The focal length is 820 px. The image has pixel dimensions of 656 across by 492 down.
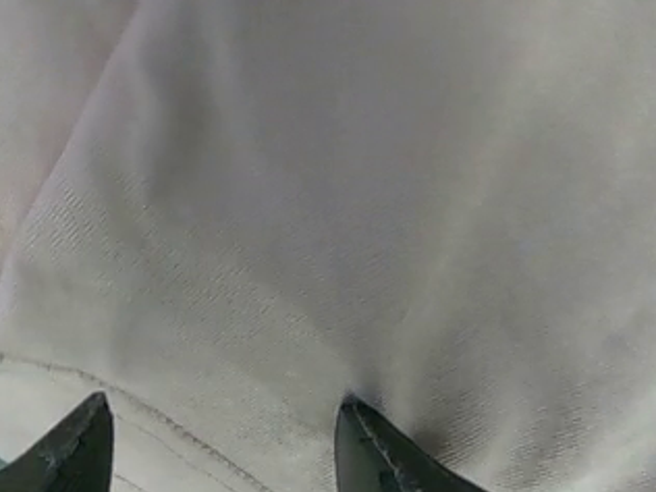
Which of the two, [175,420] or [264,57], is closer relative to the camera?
[264,57]

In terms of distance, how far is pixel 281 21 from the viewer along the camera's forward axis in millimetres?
115

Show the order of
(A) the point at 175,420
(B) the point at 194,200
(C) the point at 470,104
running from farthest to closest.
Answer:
(A) the point at 175,420 > (B) the point at 194,200 > (C) the point at 470,104

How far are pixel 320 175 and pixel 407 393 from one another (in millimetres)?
44

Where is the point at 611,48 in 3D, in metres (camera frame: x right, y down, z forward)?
(0.034, -0.024, 0.105)

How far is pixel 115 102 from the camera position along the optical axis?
0.426 ft

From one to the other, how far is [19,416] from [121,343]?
40 mm

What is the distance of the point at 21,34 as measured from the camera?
12.8 centimetres

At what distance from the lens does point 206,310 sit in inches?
5.83

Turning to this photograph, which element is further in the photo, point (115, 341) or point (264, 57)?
point (115, 341)

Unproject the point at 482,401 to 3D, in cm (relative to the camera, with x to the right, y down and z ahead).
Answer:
(2.7, 2.7, 14.2)

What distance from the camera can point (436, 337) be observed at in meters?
0.14

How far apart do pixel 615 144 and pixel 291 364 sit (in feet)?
0.23

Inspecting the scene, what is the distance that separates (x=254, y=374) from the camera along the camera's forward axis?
0.15 m

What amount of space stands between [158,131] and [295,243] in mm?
29

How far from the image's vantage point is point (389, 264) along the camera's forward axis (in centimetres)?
13.4

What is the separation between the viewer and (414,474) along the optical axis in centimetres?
10.3

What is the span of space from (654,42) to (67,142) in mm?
91

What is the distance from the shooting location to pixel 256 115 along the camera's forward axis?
125mm

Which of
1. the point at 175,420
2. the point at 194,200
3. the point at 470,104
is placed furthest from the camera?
the point at 175,420

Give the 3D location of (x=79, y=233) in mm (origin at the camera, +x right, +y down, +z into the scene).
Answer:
(-45, -2, 144)

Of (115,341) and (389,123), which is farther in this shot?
(115,341)
